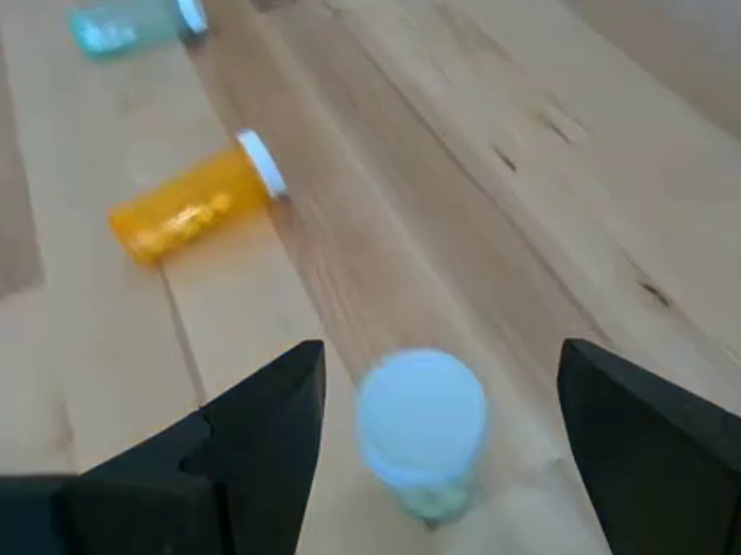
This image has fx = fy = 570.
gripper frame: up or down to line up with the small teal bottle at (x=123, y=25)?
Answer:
Up
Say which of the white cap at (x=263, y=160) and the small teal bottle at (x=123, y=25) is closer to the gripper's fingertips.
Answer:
Nearer: the white cap
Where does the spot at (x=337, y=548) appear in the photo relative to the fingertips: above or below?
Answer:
Below
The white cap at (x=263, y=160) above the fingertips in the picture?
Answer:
Yes
